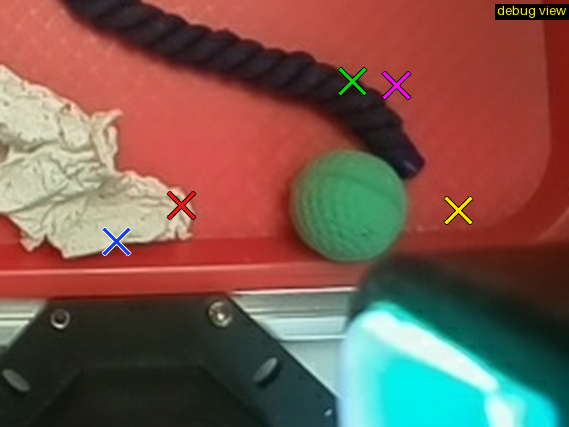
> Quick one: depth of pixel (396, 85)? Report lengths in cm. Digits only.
30.8
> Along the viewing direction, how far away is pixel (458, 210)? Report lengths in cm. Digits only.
31.8
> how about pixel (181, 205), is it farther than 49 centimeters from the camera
No
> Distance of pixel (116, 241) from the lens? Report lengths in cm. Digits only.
26.4
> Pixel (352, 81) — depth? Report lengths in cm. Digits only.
29.0
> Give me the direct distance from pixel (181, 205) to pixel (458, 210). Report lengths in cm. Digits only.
11.3
